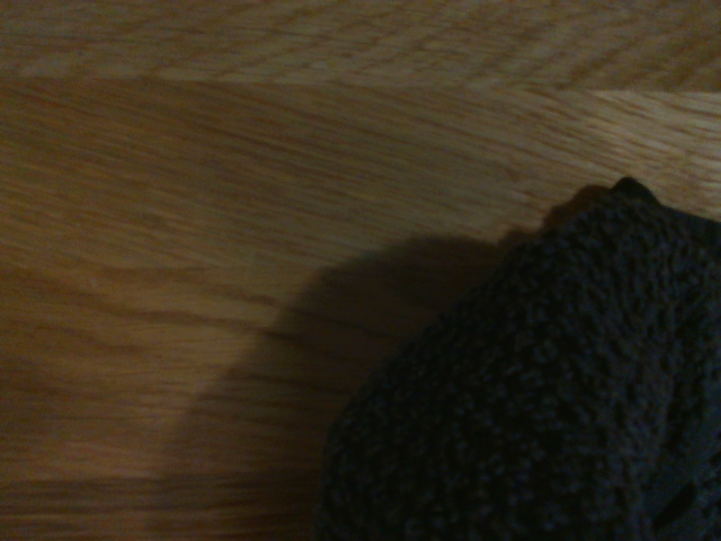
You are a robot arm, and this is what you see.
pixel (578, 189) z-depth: 7.9 inches
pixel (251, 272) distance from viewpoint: 7.3 inches
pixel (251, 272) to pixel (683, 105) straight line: 5.5 inches
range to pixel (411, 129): 7.8 inches
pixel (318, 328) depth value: 7.2 inches
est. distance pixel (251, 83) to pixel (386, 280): 2.7 inches
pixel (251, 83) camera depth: 7.7 inches
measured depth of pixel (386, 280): 7.4 inches
